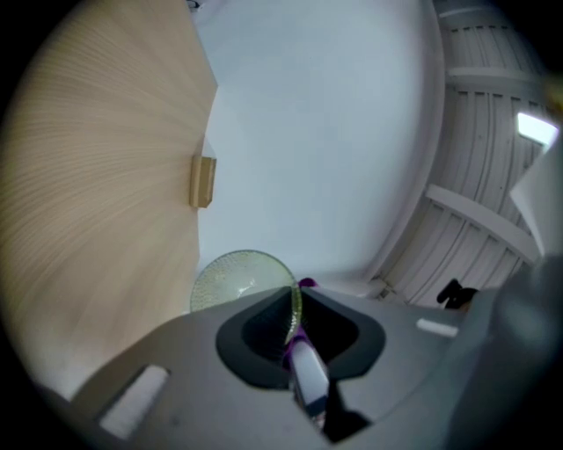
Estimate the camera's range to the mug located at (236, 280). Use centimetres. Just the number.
12.0

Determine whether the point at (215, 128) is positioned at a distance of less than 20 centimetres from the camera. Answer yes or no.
no

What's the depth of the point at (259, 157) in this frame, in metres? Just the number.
0.638

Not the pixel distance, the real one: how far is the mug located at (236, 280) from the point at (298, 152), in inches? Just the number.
28.4

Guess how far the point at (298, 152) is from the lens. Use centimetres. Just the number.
67.3

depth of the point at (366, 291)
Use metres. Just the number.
1.316

